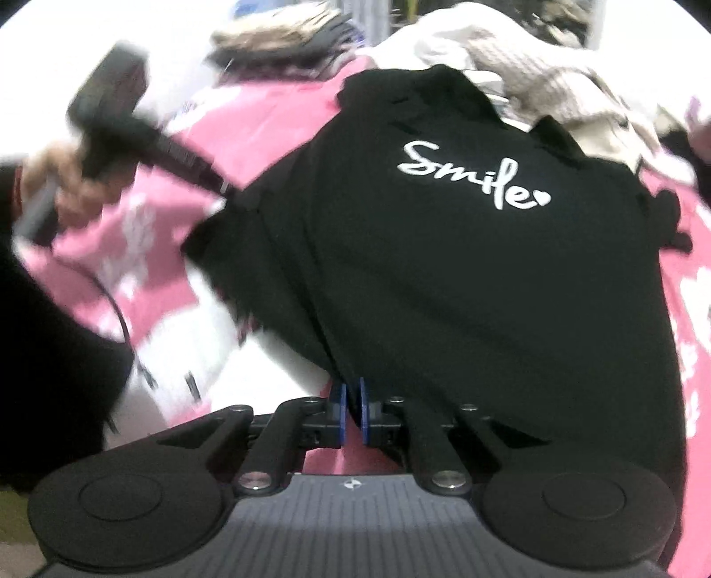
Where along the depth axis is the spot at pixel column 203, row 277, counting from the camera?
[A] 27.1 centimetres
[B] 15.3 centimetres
[A] 27.1 centimetres
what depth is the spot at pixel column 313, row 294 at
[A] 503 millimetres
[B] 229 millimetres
[B] 229 millimetres
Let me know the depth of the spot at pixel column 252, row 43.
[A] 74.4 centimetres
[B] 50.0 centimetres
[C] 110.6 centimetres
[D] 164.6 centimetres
[B] 50.0 centimetres
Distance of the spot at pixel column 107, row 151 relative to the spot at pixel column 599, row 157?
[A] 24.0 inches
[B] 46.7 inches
[A] 24.0 inches
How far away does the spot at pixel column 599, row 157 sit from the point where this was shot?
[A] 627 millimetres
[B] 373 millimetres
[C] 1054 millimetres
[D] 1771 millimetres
[B] 373 millimetres
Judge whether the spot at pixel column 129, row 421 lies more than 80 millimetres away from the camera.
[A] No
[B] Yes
[B] Yes
